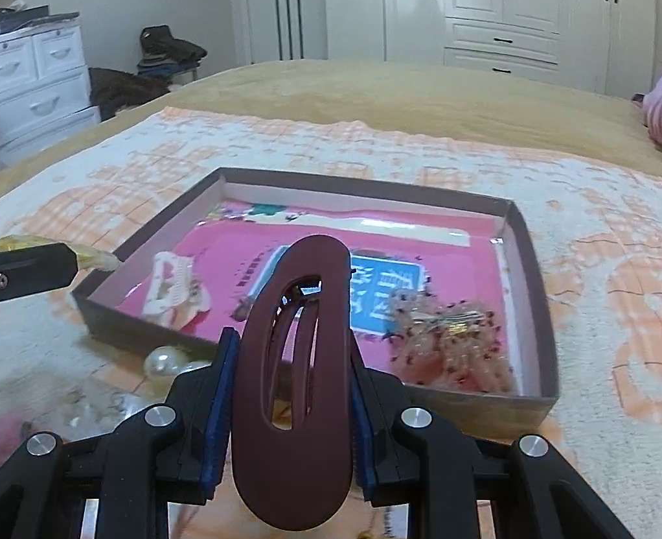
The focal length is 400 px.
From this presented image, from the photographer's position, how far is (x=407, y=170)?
472mm

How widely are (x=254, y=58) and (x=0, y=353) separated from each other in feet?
11.416

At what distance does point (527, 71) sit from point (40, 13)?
107.83 inches

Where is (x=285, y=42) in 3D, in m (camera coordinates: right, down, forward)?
(-0.345, -1.890, 2.928)

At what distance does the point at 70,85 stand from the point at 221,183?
4.713 ft

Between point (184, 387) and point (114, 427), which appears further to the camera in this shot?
point (114, 427)

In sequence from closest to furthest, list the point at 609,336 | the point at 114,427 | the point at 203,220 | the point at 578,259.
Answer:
the point at 114,427
the point at 609,336
the point at 578,259
the point at 203,220

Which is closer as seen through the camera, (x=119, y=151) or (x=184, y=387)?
(x=184, y=387)

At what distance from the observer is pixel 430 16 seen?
2.139 m

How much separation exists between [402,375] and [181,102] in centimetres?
89.3

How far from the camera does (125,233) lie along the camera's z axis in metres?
0.354

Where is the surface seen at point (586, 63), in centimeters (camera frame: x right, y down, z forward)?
(174.2, -129.7, 196.7)

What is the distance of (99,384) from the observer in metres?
0.194

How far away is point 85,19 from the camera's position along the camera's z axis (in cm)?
150.1

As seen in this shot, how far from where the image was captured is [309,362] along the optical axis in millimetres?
110

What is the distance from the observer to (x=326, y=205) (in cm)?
39.1

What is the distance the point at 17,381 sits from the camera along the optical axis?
19.6 cm

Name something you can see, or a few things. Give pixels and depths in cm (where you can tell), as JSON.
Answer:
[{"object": "maroon hair clip", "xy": [295, 388]}, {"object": "shallow brown box", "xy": [537, 310], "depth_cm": 23.6}, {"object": "speckled translucent clip", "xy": [447, 342], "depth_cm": 21.4}]
